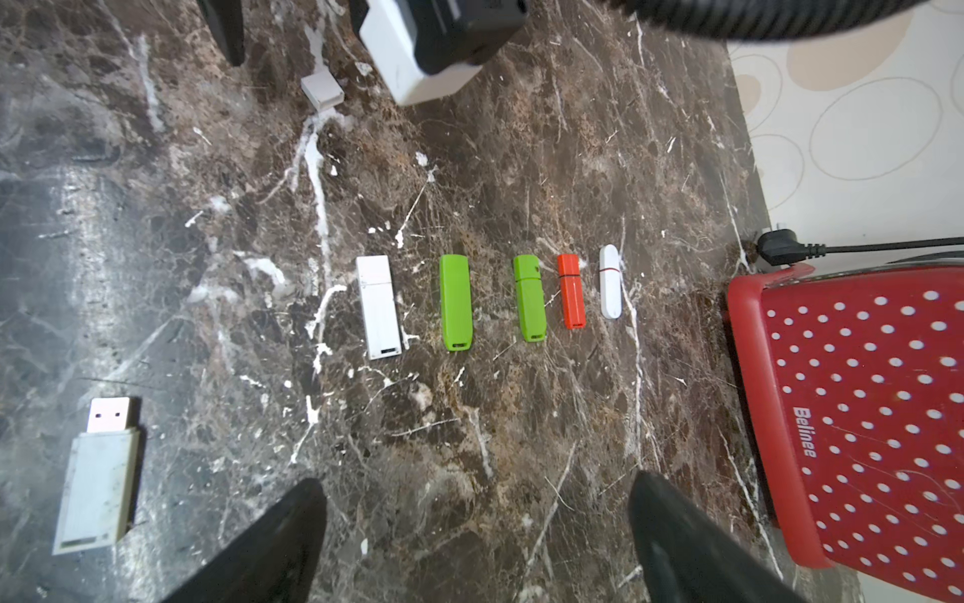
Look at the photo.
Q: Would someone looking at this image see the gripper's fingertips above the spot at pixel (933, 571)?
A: yes
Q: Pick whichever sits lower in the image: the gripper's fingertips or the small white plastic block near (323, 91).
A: the gripper's fingertips
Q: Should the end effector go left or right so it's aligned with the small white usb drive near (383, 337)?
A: left
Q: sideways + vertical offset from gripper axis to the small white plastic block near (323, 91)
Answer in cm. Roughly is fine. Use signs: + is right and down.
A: -10, -10
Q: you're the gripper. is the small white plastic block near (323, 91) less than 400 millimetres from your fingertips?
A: yes
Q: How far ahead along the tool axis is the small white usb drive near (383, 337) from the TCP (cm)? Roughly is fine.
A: 10
